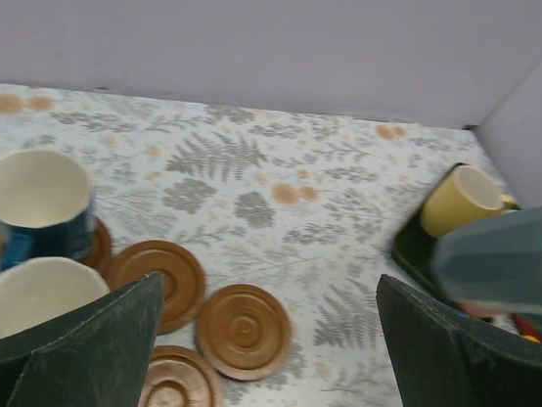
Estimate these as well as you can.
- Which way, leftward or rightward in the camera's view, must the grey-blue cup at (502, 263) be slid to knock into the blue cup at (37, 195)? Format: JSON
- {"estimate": "leftward"}
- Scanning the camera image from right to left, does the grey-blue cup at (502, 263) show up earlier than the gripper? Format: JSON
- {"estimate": "yes"}
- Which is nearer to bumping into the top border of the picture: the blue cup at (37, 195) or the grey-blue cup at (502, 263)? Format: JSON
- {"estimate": "the blue cup"}
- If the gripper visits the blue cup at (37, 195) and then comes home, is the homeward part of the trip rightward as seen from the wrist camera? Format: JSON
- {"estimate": "yes"}
